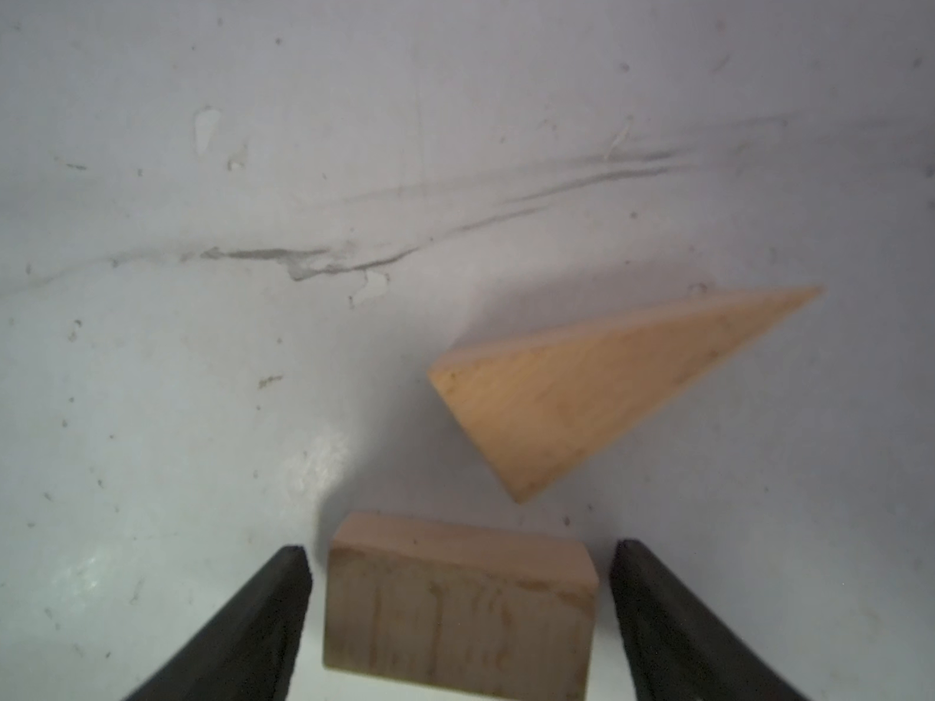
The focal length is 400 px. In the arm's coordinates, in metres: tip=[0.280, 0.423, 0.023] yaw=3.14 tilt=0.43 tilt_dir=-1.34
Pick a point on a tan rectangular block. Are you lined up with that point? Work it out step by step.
Tan rectangular block: at (464, 608)
Where the gripper would land: (458, 567)
Error right in the image ≈ 0.002 m
Error up in the image ≈ -0.004 m
Image right, in the arm's axes = (cos(yaw), sin(yaw)) = (cos(3.14), sin(3.14)) = (-1.000, 0.002)
Image up, in the arm's axes = (-sin(yaw), cos(yaw)) = (-0.002, -1.000)
Move = error right * image right + error up * image up = 0.002 * (-1.000, 0.002) + (-0.004) * (-0.002, -1.000) = (-0.002, 0.004) m
New position = tip + move = (0.280, 0.423) + (-0.002, 0.004) = (0.278, 0.427) m
Distance to move = sqrt((-0.002)^2 + 0.004^2) = 0.004 m
Lined up (within 0.02 m)? 0.004 < 0.02, so yes
